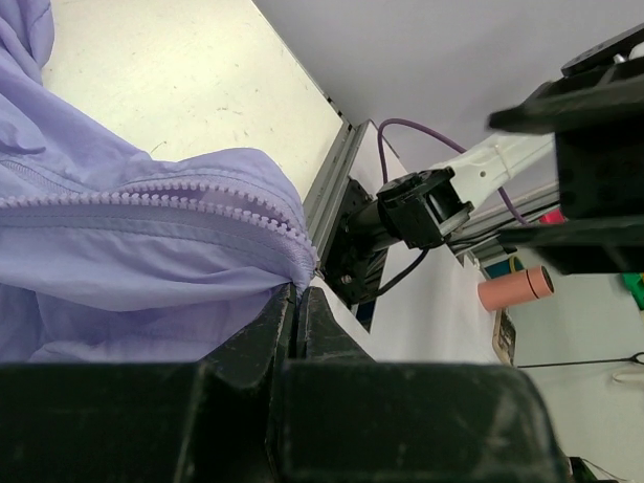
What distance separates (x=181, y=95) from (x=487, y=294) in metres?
0.733

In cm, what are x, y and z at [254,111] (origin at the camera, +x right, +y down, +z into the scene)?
(-8.2, -15.9, 50.6)

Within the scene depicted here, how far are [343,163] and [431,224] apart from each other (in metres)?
0.228

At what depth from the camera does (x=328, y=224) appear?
1.709ft

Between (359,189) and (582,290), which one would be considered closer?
(359,189)

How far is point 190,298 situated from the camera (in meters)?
0.164

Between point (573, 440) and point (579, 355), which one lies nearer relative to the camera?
point (573, 440)

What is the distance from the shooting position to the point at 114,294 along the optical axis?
169 mm

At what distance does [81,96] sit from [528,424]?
385mm

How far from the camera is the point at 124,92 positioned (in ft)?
1.189

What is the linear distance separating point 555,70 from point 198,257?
67.0cm

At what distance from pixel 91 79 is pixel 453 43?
1.728ft

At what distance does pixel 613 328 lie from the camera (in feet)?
7.767

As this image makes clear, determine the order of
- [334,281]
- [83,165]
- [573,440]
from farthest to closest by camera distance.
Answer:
[573,440]
[334,281]
[83,165]

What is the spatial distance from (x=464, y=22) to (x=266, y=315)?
0.656m

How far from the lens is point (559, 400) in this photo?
2295 mm

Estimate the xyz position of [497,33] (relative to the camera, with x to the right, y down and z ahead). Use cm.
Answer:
(26.2, -31.0, 61.5)

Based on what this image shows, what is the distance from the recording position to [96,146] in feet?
0.846

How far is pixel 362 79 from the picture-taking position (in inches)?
27.94

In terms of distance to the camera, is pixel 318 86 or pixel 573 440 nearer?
pixel 318 86

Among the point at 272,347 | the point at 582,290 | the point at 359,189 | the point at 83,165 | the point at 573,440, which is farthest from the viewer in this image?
the point at 582,290

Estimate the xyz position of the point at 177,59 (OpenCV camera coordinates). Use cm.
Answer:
(-15.2, -19.2, 43.2)

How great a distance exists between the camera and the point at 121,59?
0.375 m
